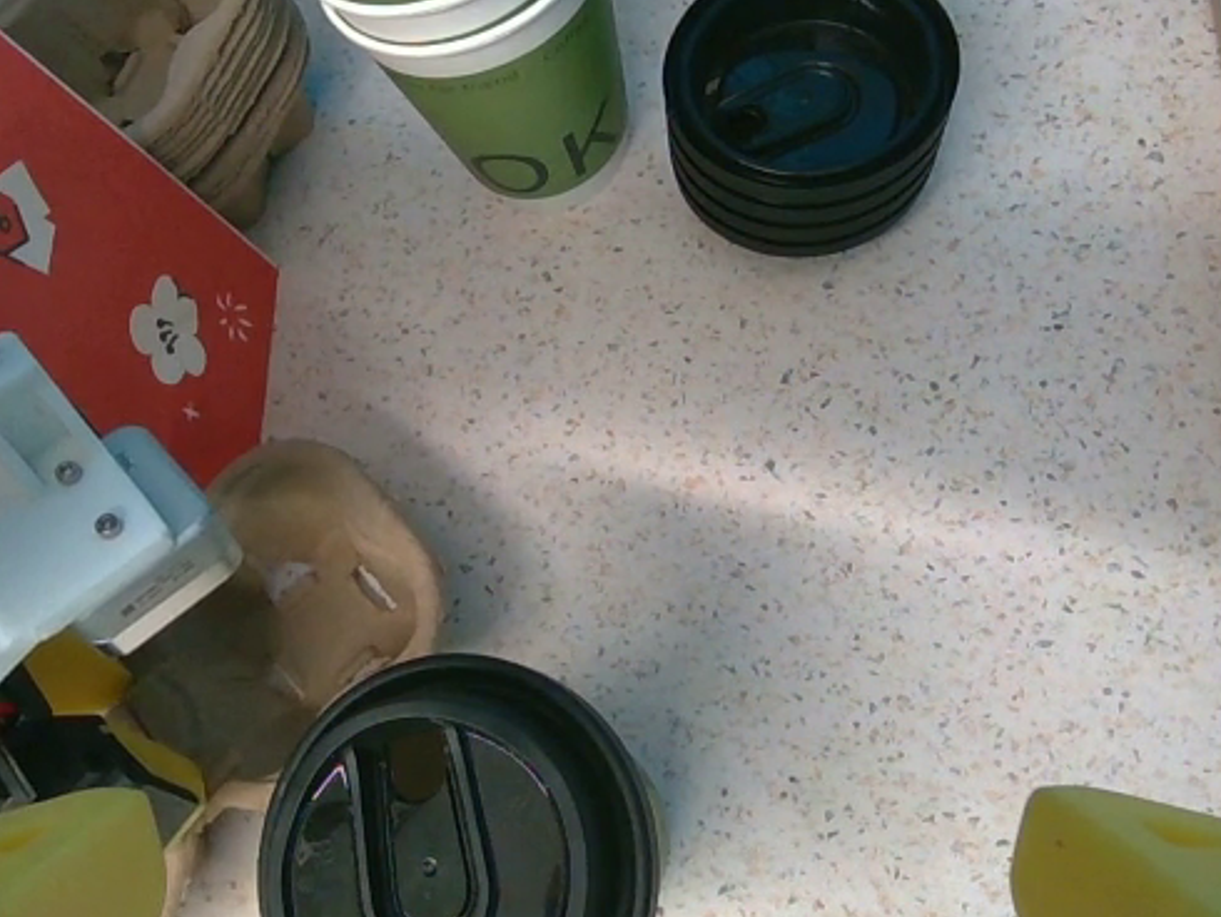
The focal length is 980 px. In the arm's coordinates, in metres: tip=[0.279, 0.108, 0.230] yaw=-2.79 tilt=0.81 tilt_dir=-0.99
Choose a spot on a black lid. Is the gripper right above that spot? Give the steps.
Black lid: at (462, 850)
Going straight down, the gripper lands at: (754, 811)
Error right in the image ≈ -0.050 m
Error up in the image ≈ -0.006 m
Image right, in the arm's axes = (cos(yaw), sin(yaw)) = (cos(-2.79), sin(-2.79)) = (-0.939, -0.344)
Image up, in the arm's axes = (-sin(yaw), cos(yaw)) = (0.344, -0.939)
Move = error right × image right + error up × image up = -0.050 × (-0.939, -0.344) + (-0.006) × (0.344, -0.939) = (0.045, 0.023) m
New position = tip + move = (0.279, 0.108) + (0.045, 0.023) = (0.324, 0.131) m
Length of the move = √(0.045² + 0.023²) = 0.051 m
Lined up (within 0.02 m)? 0.051 ≥ 0.02, so no
